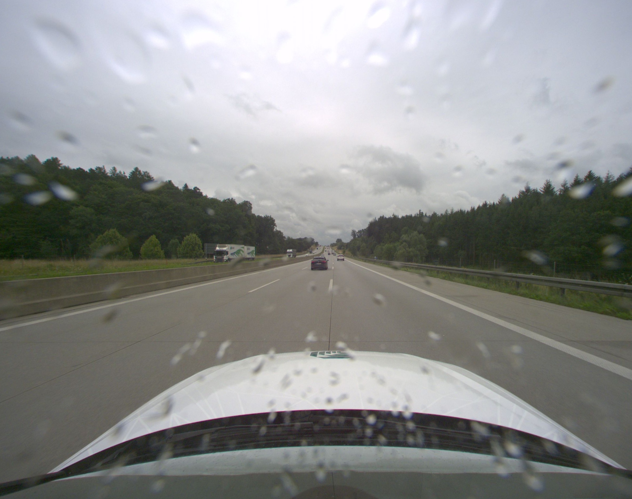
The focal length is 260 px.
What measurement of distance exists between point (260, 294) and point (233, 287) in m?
3.29

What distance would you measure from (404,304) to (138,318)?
7250 mm

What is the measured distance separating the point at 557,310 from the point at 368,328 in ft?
18.0

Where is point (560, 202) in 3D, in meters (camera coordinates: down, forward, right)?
(-14.31, 75.59, 75.57)

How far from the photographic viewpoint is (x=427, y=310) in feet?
22.2

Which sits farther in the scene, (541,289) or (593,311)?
(541,289)

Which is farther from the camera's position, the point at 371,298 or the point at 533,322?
the point at 371,298

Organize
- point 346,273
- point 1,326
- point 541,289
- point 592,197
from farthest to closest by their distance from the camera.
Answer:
1. point 592,197
2. point 346,273
3. point 541,289
4. point 1,326

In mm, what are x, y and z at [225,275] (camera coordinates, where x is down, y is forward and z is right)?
(2035, 20530, -7088)

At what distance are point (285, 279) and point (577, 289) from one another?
13.6 metres

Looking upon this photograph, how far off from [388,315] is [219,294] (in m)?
7.17

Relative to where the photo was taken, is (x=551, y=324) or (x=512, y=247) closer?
(x=551, y=324)

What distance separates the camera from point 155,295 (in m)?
10.6

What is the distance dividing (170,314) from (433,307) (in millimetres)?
7258

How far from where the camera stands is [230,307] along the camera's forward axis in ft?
25.8

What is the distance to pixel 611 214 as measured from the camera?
5586cm

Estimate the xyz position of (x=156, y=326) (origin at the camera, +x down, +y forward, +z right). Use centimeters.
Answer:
(170, 589, -356)

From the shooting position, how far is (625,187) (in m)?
71.2

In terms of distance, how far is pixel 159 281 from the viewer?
512 inches

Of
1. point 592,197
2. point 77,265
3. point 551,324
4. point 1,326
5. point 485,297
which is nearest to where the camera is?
point 551,324

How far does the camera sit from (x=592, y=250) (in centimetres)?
5578

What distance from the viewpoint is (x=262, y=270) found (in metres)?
27.3

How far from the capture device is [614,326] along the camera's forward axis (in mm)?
4915
